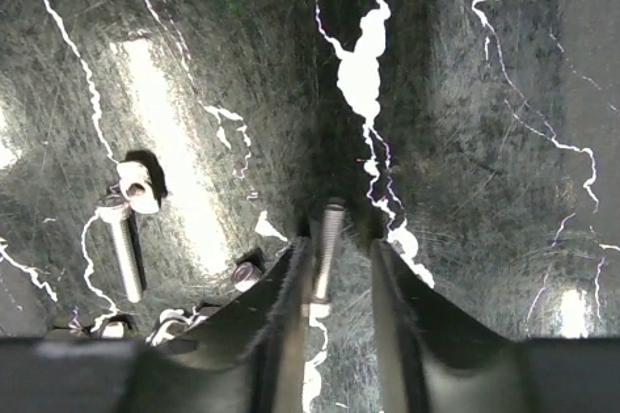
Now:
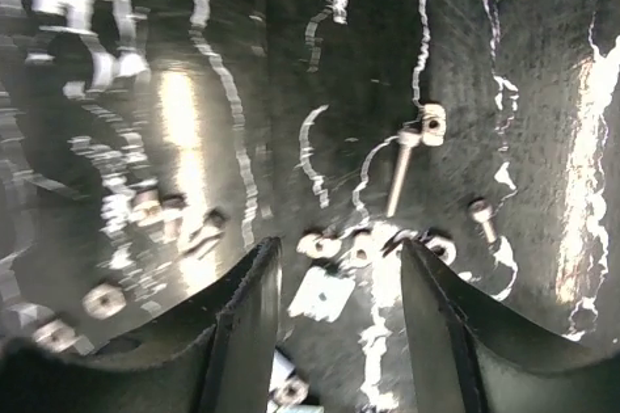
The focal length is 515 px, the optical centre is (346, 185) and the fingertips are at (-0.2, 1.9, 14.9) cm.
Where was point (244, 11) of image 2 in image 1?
out of view
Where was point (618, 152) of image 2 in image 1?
[413, 172]
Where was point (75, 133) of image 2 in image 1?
out of view
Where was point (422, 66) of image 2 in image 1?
[99, 112]
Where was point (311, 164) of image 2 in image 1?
[11, 257]
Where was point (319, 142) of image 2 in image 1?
[8, 230]
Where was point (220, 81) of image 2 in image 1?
out of view
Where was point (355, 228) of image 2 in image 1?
[106, 317]
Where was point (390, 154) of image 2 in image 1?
[103, 231]
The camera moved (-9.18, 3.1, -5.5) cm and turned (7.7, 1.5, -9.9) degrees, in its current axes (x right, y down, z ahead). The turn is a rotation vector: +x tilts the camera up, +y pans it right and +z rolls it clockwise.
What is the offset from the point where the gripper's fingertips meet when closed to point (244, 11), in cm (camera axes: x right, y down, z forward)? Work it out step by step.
Same point in image 1: out of view, so can't triangulate
Depth by eye ≈ 18.1 cm
Right of the camera = (x - centre x) · depth / focal length = (244 - 346) · 18.1 / 515 = -3.6 cm
Down from the camera = (y - centre y) · depth / focal length = (11 - 185) · 18.1 / 515 = -6.1 cm
From the fingertips = (right, down, depth) - fingertips = (-3.6, -6.1, 18.1) - (-0.2, 1.9, 14.9) = (-3.4, -8.0, 3.2) cm
If I closed now, would that point be between the fingertips? no
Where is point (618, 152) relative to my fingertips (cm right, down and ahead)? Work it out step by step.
Same point in image 1: (413, 172)
Lens distortion: small
With the camera's turn undone = (413, 172) rotated by (-7.7, -1.5, 9.9) degrees = (395, 252)
Disparity in x = 395 - 618 = -223 px
Pixels from centre = 395 - 346 = 49 px
Depth = (focal length · move right - pixels from centre · move ahead) / disparity = (515 · (-9.18) - 49 · (-5.5)) / (-223) = (-4727.7 - (-269.5)) / (-223) = -4458.2 / (-223) = 20.0 cm
Right of the camera = (x - centre x) · depth / focal length = (618 - 346) · 20.0 / 515 = 10.6 cm
Down from the camera = (y - centre y) · depth / focal length = (152 - 185) · 20.0 / 515 = -1.3 cm
From the fingertips = (right, down, depth) - fingertips = (10.6, -1.3, 20.0) - (-0.2, 1.9, 14.9) = (10.8, -3.2, 5.1) cm
If I closed now, would that point be between the fingertips? no
